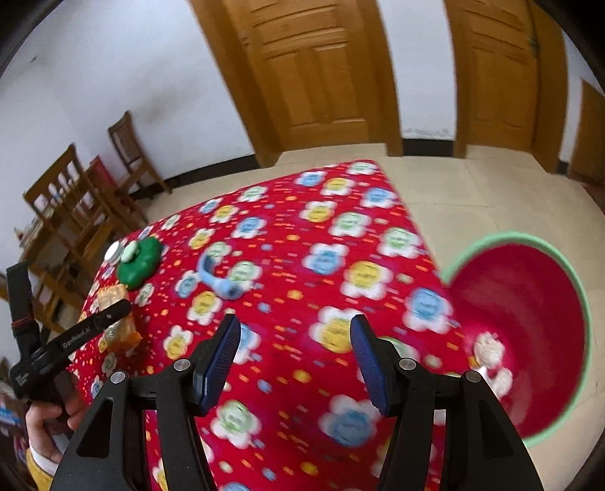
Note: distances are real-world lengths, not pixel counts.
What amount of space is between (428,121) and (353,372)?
56.64 inches

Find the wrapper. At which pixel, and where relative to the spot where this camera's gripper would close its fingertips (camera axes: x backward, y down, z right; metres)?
(113, 298), offset (-0.089, 0.013, -0.226)

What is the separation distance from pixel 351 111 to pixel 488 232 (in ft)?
3.65

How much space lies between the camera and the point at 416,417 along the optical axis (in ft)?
0.16

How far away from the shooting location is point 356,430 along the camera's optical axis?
12.1 cm

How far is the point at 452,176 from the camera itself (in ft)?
3.45

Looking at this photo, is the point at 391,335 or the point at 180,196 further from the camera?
the point at 180,196

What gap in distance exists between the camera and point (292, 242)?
0.816 feet

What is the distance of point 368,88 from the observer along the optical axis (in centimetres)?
112.6

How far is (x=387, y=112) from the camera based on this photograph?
1071mm

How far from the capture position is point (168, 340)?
0.21 metres

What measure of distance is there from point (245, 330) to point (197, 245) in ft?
0.50

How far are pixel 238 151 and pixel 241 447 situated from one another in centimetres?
172.3

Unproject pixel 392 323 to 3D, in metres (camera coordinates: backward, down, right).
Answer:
(-0.161, 0.049, 0.071)

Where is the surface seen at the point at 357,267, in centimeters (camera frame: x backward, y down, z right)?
(-20.3, 0.8, 5.3)

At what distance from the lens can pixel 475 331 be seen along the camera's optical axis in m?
0.32

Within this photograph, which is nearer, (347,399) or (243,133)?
(347,399)

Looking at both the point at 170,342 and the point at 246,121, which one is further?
the point at 246,121
